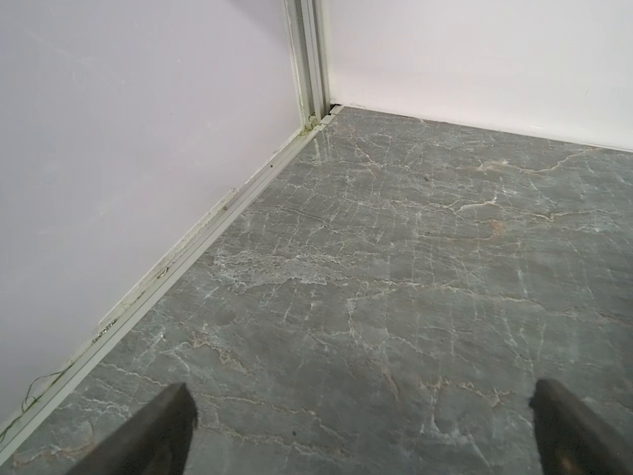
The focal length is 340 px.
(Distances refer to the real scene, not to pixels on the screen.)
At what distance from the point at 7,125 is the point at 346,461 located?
10.61 inches

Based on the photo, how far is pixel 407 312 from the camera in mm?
234

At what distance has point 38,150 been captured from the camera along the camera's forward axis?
0.24m

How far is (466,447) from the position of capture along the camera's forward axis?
17.7 centimetres

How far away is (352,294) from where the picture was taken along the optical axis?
25.2 centimetres

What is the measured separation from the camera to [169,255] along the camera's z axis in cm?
35.8

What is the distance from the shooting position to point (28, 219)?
25.3 centimetres

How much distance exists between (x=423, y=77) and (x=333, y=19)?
13.7 cm

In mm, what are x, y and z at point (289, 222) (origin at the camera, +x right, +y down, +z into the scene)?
(-22, -14, 312)

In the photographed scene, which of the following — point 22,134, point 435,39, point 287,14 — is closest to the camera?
point 22,134

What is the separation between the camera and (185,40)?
0.31 m

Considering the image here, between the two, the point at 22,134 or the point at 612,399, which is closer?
the point at 612,399

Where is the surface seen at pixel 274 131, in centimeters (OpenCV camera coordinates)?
(-5.2, -13.1, 45.0)

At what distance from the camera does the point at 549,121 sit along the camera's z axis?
1.205ft

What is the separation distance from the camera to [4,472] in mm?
211

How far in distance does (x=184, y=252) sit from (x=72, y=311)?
9.8 cm

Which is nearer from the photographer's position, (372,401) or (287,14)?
(372,401)

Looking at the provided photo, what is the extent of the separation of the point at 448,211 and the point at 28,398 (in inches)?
13.70

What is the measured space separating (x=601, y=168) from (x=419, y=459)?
12.15 inches

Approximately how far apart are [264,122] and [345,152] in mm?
119

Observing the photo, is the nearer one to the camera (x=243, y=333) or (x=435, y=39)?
(x=243, y=333)

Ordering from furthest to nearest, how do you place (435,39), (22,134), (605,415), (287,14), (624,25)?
(287,14) → (435,39) → (624,25) → (22,134) → (605,415)

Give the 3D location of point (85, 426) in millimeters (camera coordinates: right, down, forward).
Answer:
(-129, 99, 220)
